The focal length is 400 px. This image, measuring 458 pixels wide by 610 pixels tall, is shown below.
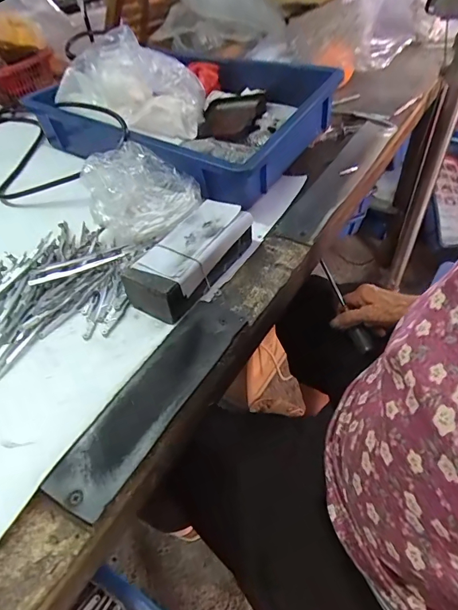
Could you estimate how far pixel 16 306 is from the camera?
43.0 cm

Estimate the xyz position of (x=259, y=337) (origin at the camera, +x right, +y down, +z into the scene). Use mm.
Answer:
(34, 36, 441)

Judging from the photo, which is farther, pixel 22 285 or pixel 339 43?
pixel 339 43

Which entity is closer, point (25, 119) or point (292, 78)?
point (292, 78)

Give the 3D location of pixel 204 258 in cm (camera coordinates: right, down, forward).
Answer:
(-2.5, -4.7, 41.3)

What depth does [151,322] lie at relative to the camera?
0.417 metres

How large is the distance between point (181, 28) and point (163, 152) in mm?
458

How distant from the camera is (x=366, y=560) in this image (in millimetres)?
284

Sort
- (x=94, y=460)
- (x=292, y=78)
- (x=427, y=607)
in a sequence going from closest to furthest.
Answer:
(x=427, y=607)
(x=94, y=460)
(x=292, y=78)

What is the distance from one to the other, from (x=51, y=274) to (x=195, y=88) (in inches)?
14.18

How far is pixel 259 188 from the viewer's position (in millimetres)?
521

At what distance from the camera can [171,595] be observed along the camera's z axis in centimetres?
80.9

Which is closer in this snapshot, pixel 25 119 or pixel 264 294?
pixel 264 294

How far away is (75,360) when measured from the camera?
393 millimetres

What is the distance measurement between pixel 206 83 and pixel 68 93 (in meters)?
0.216

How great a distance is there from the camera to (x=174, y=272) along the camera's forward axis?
398 millimetres

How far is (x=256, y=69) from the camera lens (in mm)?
763

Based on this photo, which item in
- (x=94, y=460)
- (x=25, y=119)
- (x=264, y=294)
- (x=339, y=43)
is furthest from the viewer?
(x=25, y=119)

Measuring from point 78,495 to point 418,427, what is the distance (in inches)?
9.27

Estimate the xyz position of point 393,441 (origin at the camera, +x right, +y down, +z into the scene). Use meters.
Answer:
(0.101, 0.084, 0.241)

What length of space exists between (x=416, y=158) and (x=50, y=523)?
45.86 inches

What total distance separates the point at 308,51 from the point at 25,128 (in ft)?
1.932

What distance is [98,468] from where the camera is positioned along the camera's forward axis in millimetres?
301
